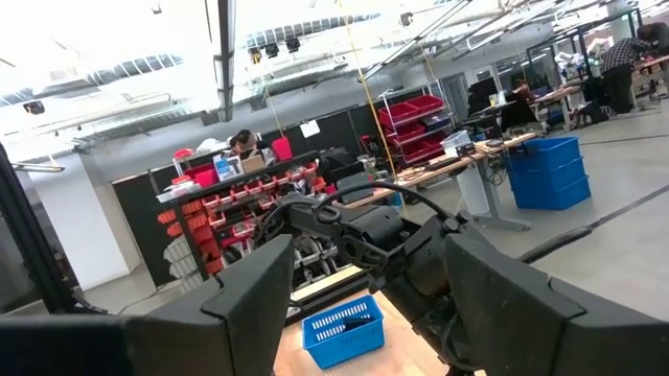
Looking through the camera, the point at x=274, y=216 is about 0.5 metres away.
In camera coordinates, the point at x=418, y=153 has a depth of 5.0 metres.
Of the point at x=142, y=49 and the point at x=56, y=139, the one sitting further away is the point at x=56, y=139.
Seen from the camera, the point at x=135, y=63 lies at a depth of 3.6 metres.
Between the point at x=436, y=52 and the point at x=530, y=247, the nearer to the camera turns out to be the point at x=530, y=247.
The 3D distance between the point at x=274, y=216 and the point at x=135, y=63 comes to 4.0 metres.
